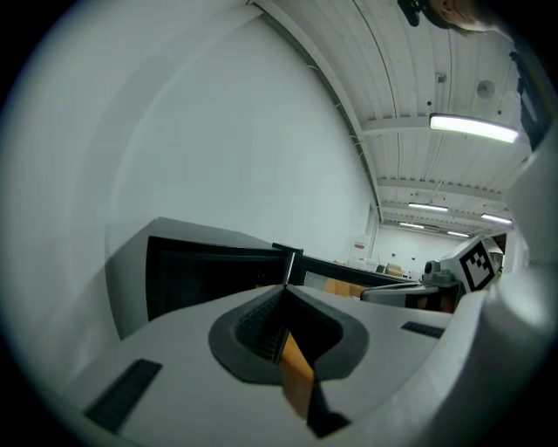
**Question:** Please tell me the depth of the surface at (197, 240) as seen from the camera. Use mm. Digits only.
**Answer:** 234

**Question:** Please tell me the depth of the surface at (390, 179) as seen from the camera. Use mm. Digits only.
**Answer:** 2709

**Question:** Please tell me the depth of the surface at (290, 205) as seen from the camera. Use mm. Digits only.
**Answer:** 933

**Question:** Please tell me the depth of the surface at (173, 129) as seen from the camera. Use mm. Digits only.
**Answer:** 366

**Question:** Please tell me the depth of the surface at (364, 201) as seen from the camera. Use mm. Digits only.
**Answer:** 2655

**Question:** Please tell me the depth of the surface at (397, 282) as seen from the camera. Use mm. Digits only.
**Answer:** 263

